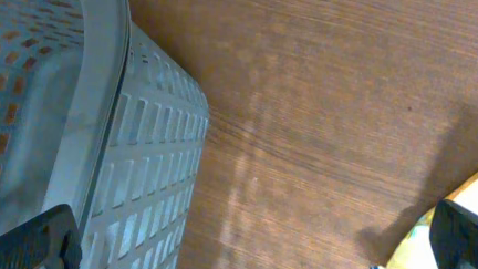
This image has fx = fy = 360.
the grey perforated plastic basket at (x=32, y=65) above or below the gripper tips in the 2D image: Above.
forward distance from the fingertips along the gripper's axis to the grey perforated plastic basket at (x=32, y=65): 334 mm.
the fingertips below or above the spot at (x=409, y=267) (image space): Above.
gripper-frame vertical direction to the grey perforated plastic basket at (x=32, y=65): Down.
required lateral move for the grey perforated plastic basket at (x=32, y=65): Left.
